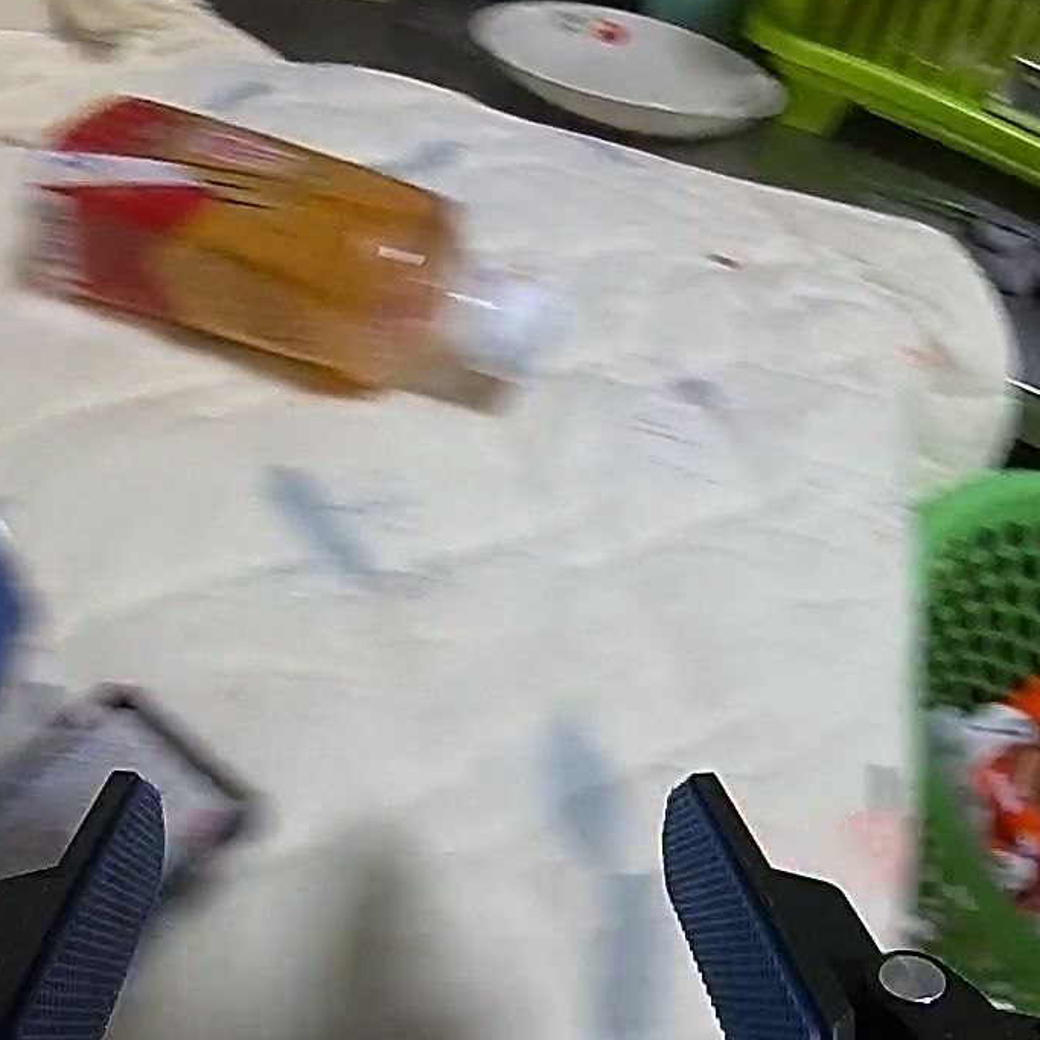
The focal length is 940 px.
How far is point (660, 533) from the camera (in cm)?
27.3
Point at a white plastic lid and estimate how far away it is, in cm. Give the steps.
Pixel: (503, 319)
Endpoints: (445, 305), (557, 342)
Size in pixels = sqrt((557 - 445)**2 + (342 - 305)**2) = 118 px
True size ~ 3.5 cm
Depth = focal length * true size / size in pixels = 940 * 3.5 / 118 = 27.9 cm
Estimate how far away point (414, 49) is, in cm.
54.1
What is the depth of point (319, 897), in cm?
19.5
